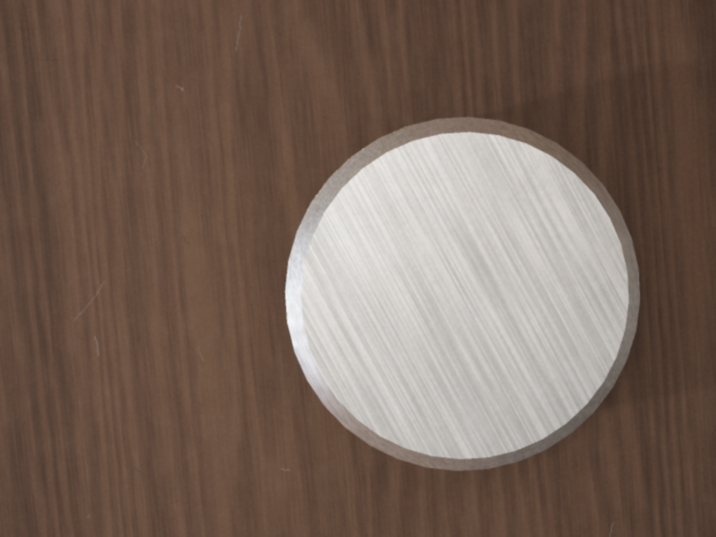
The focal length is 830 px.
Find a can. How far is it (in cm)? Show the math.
Pixel: (462, 294)
Edge pixels: (383, 451), (541, 136)
Size in pixels = sqrt((541 - 383)^2 + (451 - 136)^2) = 352 px
Actual size ≈ 8.3 cm
Distance = focal length * actual size / size in pixels = 830 * 8.3 / 352 = 19.6 cm
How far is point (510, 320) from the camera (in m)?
0.195
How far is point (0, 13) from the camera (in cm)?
22.6
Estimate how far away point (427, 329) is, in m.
0.195
